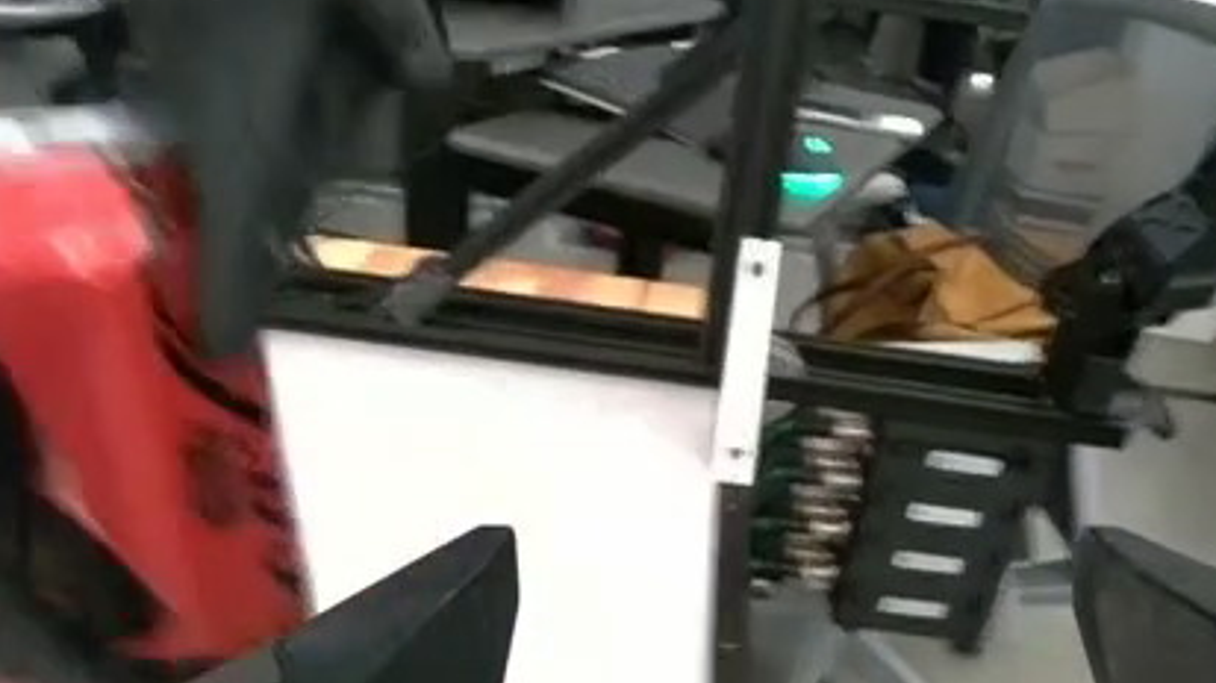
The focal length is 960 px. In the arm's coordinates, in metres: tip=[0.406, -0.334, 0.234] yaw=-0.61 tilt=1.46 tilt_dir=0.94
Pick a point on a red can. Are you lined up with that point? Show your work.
Red can: at (48, 419)
Going straight down, the gripper lands: below the image
Offset right in the image ≈ -0.110 m
Offset up in the image ≈ 0.039 m
Image right, in the arm's axes = (cos(yaw), sin(yaw)) = (cos(-0.61), sin(-0.61)) = (0.820, -0.573)
Image up, in the arm's axes = (-sin(yaw), cos(yaw)) = (0.573, 0.820)
Move = offset right × image right + offset up × image up = -0.110 × (0.820, -0.573) + 0.039 × (0.573, 0.820) = (-0.068, 0.095) m
New position = tip + move = (0.406, -0.334) + (-0.068, 0.095) = (0.338, -0.239) m
Distance to move = √((-0.068)² + 0.095²) = 0.117 m
Lined up (within 0.02 m)? 0.117 ≥ 0.02, so no
